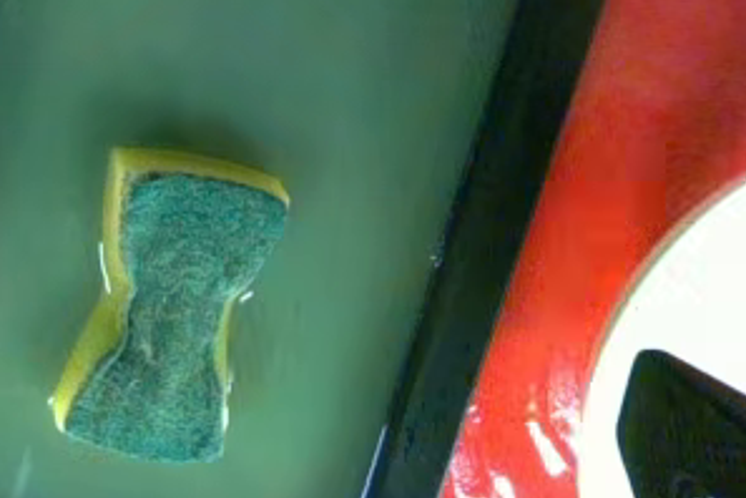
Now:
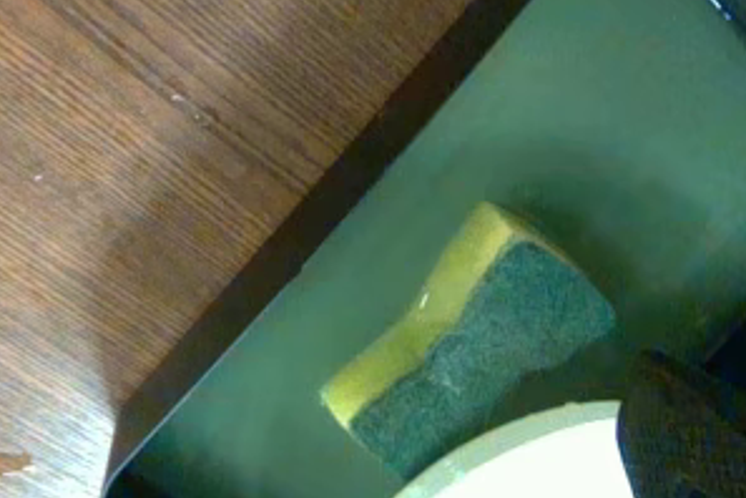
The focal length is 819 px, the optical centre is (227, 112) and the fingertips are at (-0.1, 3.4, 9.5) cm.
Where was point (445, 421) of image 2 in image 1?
[155, 386]
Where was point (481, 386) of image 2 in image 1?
[170, 336]
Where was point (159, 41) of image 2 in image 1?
out of view
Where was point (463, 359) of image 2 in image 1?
[149, 316]
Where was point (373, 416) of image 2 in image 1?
[82, 408]
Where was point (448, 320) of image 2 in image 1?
[126, 282]
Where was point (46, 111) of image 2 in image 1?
out of view
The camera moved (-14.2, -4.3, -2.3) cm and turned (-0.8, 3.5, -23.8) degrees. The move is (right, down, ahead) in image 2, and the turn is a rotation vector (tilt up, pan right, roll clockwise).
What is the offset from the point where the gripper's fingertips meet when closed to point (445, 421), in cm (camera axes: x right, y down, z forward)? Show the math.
In image 1: (155, 386)
Lens distortion: small
Corrected for the turn = (155, 386) rotated by (0.8, -3.5, 23.8) degrees = (3, 314)
Disparity in x = 3 − 445 = -442 px
Pixels from centre = 3 − 227 = -224 px
Depth = (focal length × move right − pixels from centre × move ahead) / disparity = (819 × (-14.2) − (-224) × (-2.3)) / (-442) = (-11629.8 − 515.2) / (-442) = -12145 / (-442) = 27.5 cm
Right of the camera = (x − centre x) × depth / focal length = (445 − 227) × 27.5 / 819 = 7.3 cm
Down from the camera = (y − centre y) × depth / focal length = (421 − 112) × 27.5 / 819 = 10.4 cm
Offset = (right, down, depth) − fingertips = (7.3, 10.4, 27.5) − (-0.1, 3.4, 9.5) = (7.4, 7.0, 18.0) cm
If I closed now, would that point be between the fingertips? no
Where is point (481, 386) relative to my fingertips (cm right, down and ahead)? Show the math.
In image 1: (170, 336)
Lens distortion: small
Corrected for the turn = (170, 336) rotated by (0.8, -3.5, 23.8) degrees = (37, 274)
Disparity in x = 37 − 481 = -444 px
Pixels from centre = 37 − 227 = -190 px
Depth = (focal length × move right − pixels from centre × move ahead) / disparity = (819 × (-14.2) − (-190) × (-2.3)) / (-444) = (-11629.8 − 437) / (-444) = -12066.8 / (-444) = 27.2 cm
Right of the camera = (x − centre x) × depth / focal length = (481 − 227) × 27.2 / 819 = 8.4 cm
Down from the camera = (y − centre y) × depth / focal length = (386 − 112) × 27.2 / 819 = 9.1 cm
Offset = (right, down, depth) − fingertips = (8.4, 9.1, 27.2) − (-0.1, 3.4, 9.5) = (8.5, 5.7, 17.7) cm
If I closed now, would that point be between the fingertips? no
